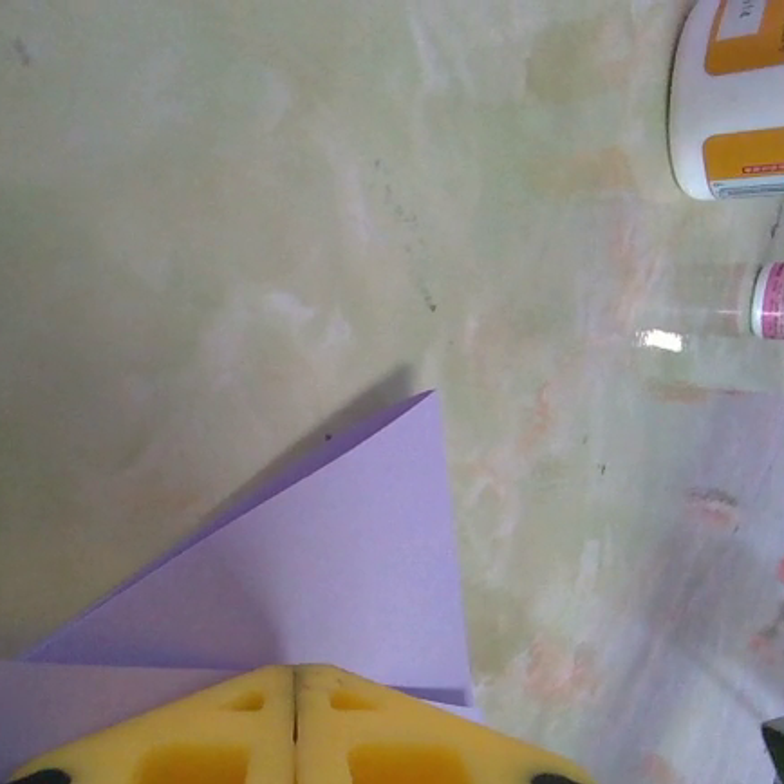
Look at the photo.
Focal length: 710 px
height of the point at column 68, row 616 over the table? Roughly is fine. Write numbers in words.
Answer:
Zero centimetres.
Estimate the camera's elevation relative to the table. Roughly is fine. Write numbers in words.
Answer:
Six centimetres.
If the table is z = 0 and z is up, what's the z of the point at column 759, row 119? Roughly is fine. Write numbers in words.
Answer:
Two centimetres.
